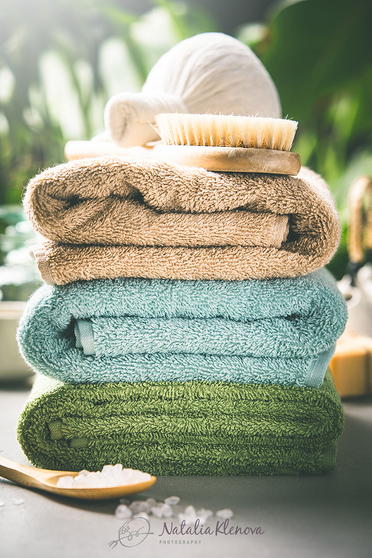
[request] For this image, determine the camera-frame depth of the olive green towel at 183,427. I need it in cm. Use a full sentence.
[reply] The estimated depth of the olive green towel at 183,427 from the camera is 50.1 cm.
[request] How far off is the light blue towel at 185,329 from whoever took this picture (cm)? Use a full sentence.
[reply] The light blue towel at 185,329 has a depth from the camera of 49.2 cm.
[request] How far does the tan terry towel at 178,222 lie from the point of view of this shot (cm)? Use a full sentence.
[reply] The range from the camera to the tan terry towel at 178,222 is 47.5 cm.
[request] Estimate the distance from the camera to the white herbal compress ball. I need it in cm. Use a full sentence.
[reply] From the viewpoint of this photo, the white herbal compress ball is 55.4 cm away.
